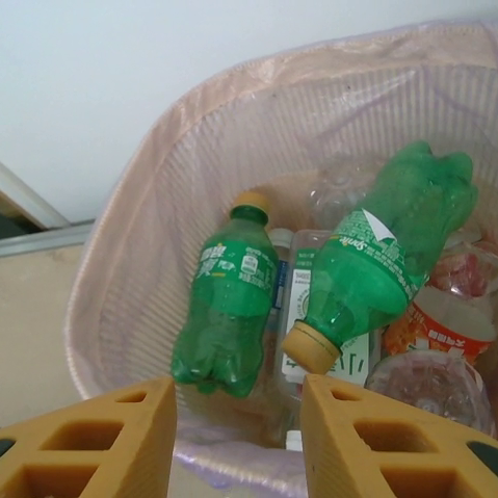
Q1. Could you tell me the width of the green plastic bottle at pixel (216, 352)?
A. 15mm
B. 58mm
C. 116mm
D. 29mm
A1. B. 58mm

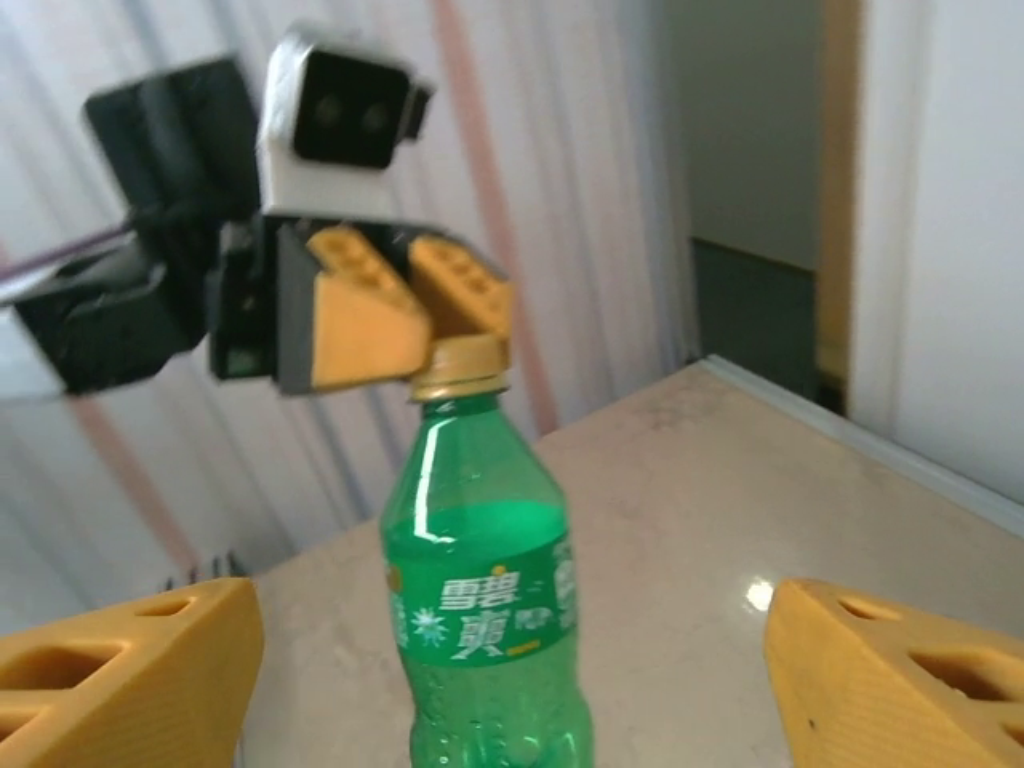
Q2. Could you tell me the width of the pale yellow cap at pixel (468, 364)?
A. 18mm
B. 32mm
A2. A. 18mm

